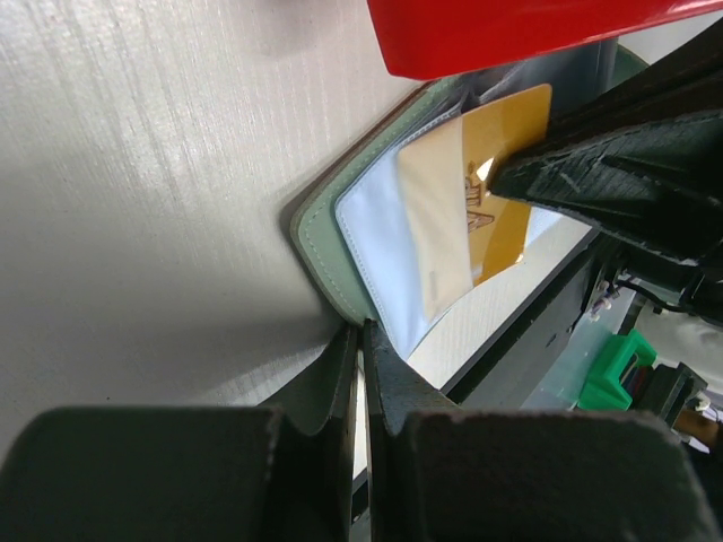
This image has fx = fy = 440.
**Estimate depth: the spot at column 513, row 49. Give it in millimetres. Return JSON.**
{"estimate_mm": 70}

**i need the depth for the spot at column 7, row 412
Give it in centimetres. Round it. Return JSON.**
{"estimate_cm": 8}

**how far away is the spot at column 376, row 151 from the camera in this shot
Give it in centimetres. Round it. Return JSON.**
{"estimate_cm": 12}

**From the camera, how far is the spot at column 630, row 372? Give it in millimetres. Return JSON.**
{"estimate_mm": 862}

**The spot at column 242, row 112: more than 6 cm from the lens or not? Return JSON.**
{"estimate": true}

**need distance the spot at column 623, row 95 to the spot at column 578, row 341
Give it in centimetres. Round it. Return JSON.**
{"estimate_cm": 48}

